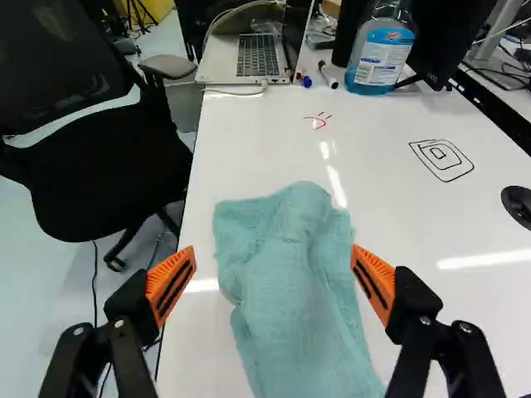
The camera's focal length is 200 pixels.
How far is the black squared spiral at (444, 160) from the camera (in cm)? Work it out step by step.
Real size ≈ 8.8 cm
Edges: (425, 140), (460, 176)
Apparent size = √((460 − 425)² + (176 − 140)²) = 50 px
Distance from the camera = focal length × real size ÷ apparent size = 200 × 8.8 ÷ 50 = 35.2 cm
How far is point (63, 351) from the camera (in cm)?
8.9
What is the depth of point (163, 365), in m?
0.186
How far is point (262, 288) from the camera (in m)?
0.165
